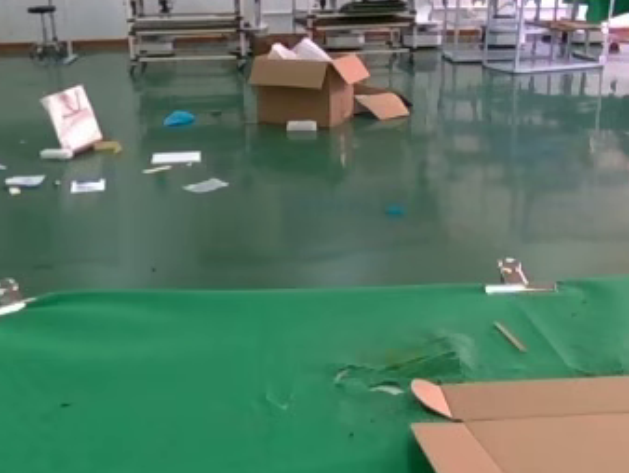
is the camera less than 2 m away from pixel 503,243
(A) Yes
(B) No
-> B
What's the distance between pixel 66,45 and pixel 503,243?
(A) 4.43 m
(B) 2.86 m
-> A
Along the viewing direction, how far away is pixel 555,135?
(A) 4.07 m
(B) 8.63 m
-> A
Depth estimate for pixel 410,427, please.
(A) 0.60 m
(B) 0.36 m
-> A
Estimate how far from the lens pixel 105,30 is.
(A) 5.89 m
(B) 9.81 m
(C) 3.53 m
-> A
Give me the depth of pixel 66,45.
(A) 5.86 m
(B) 10.22 m
(C) 3.36 m
-> A
How far off is pixel 555,4 from whoever took this picture?
(A) 5.58 m
(B) 3.24 m
-> A
How far does pixel 495,339 lie from the point of view of this shot?
(A) 1.13 m
(B) 0.74 m
(C) 1.74 m
-> B
